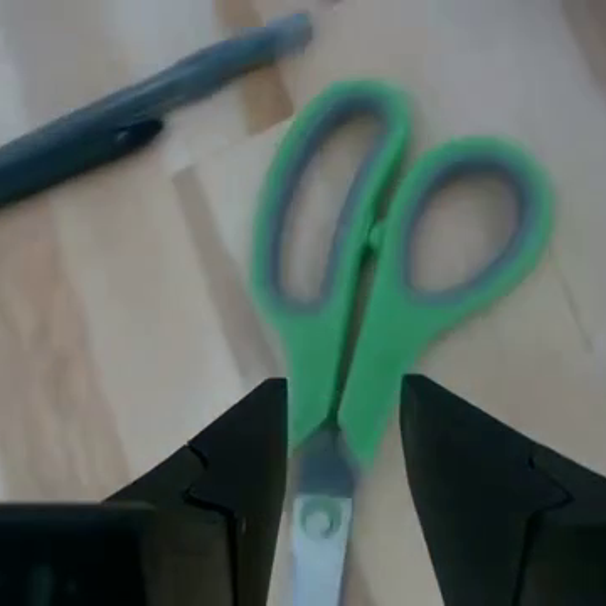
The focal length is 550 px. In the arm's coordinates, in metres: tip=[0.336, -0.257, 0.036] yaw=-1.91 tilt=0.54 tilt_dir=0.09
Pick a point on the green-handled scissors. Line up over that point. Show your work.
Green-handled scissors: at (344, 403)
Spot straight below the gripper: (367, 399)
Gap right in the image: about -0.006 m
Gap up in the image: about 0.000 m
Image right, in the arm's axes = (cos(yaw), sin(yaw)) = (cos(-1.91), sin(-1.91)) = (-0.333, -0.943)
Image up, in the arm's axes = (-sin(yaw), cos(yaw)) = (0.943, -0.333)
Move = gap right * image right + gap up * image up = -0.006 * (-0.333, -0.943) + 0.000 * (0.943, -0.333) = (0.002, 0.006) m
New position = tip + move = (0.336, -0.257) + (0.002, 0.006) = (0.338, -0.251) m
Distance to move = sqrt(0.002^2 + 0.006^2) = 0.006 m
Lined up before the move (within 0.02 m)? 0.006 < 0.02, so yes
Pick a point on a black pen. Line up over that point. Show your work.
Black pen: at (44, 159)
Spot straight below the gripper: (367, 399)
Gap right in the image: about -0.102 m
Gap up in the image: about 0.076 m
Image right, in the arm's axes = (cos(yaw), sin(yaw)) = (cos(-1.91), sin(-1.91)) = (-0.333, -0.943)
Image up, in the arm's axes = (-sin(yaw), cos(yaw)) = (0.943, -0.333)
Move = gap right * image right + gap up * image up = -0.102 * (-0.333, -0.943) + 0.076 * (0.943, -0.333) = (0.106, 0.071) m
New position = tip + move = (0.336, -0.257) + (0.106, 0.071) = (0.442, -0.186) m
Distance to move = sqrt(0.106^2 + 0.071^2) = 0.128 m
Lined up before the move (within 0.02 m)? 0.128 >= 0.02, so no
